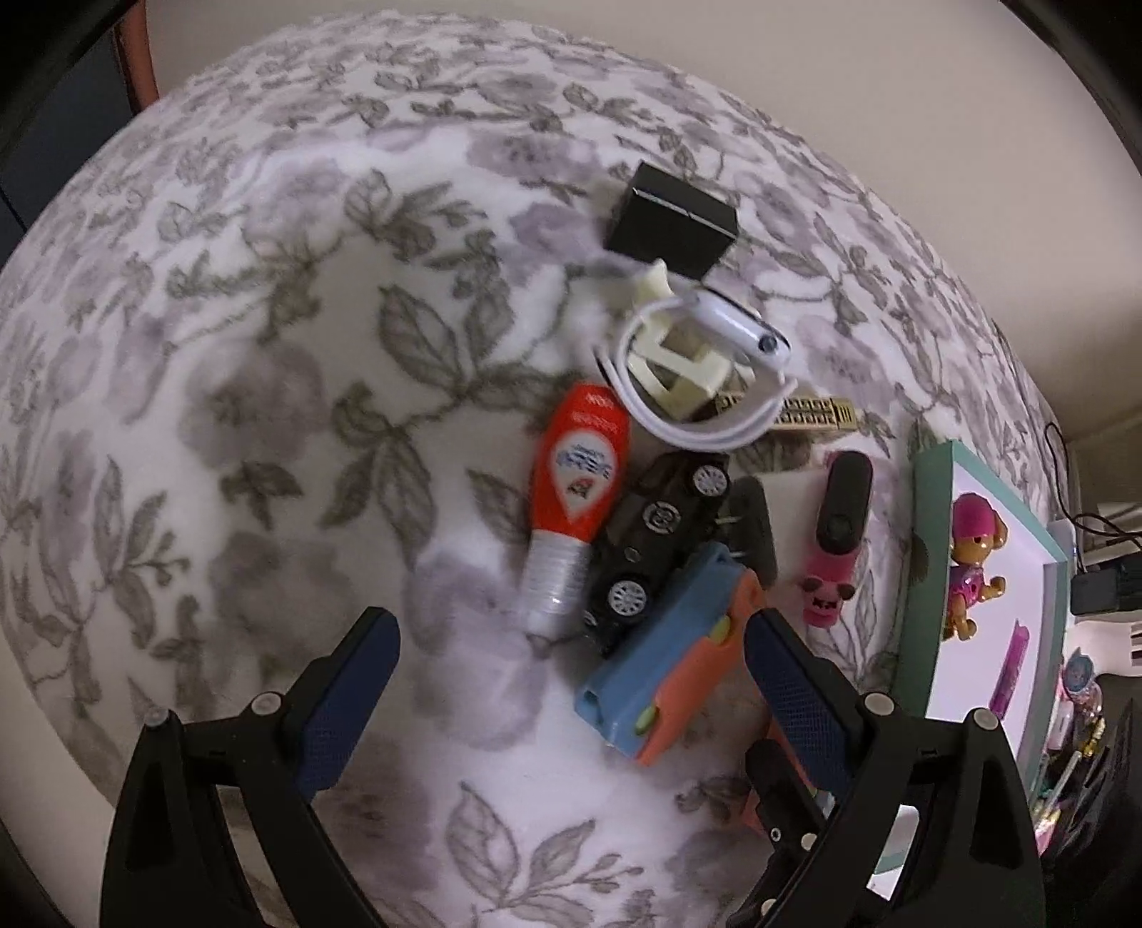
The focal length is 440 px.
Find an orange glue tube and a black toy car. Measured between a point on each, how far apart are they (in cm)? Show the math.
Orange glue tube: at (577, 478), depth ≈ 13.4 cm
Black toy car: at (668, 513), depth ≈ 12.6 cm
Gap across the image ≈ 2.9 cm
Depth gap = 13.4 - 12.6 = 0.8 cm
Distance = sqrt(gap across the image^2 + depth gap^2) = sqrt(2.9^2 + 0.8^2) = 3.0 cm
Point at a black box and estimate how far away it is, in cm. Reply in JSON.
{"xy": [664, 217], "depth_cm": 15.6}
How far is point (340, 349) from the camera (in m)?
0.146
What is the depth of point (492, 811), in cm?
11.9
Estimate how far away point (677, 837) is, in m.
0.128
